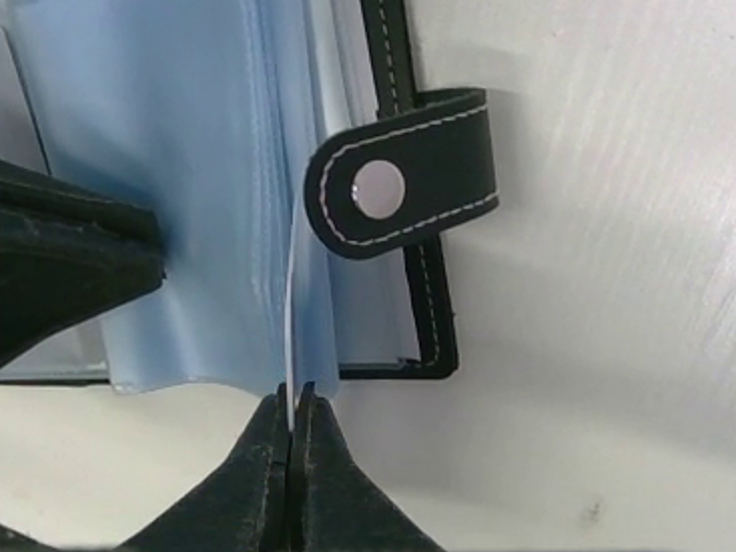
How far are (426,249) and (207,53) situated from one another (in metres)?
0.060

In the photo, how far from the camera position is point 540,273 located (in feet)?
0.538

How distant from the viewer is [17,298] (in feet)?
0.512

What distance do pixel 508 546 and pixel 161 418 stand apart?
97mm

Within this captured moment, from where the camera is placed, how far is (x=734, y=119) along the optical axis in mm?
143

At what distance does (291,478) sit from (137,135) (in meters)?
0.097

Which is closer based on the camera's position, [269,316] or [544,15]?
[544,15]

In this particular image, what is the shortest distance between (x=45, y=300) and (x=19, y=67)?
0.182 feet

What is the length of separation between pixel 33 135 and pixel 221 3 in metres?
0.060

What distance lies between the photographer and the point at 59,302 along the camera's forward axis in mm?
163

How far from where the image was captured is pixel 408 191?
0.135m

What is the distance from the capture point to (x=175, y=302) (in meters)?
0.179

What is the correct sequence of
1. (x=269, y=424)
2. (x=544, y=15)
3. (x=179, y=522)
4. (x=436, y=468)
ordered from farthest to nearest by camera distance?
(x=436, y=468) → (x=544, y=15) → (x=269, y=424) → (x=179, y=522)

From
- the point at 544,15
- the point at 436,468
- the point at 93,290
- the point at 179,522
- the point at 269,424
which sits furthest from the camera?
the point at 436,468

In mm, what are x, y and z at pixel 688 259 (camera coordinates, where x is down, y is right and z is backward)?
(-3, 61, -154)

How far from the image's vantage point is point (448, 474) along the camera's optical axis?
189 millimetres

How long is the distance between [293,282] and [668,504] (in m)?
0.096

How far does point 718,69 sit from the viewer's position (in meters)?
0.141

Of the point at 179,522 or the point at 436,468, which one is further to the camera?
the point at 436,468

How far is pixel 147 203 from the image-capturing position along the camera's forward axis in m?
0.174

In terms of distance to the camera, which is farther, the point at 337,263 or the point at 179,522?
the point at 337,263

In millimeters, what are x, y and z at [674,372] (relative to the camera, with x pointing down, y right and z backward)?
(20, 63, -163)

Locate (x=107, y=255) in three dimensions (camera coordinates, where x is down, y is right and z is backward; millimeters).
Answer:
(-4, -54, -161)
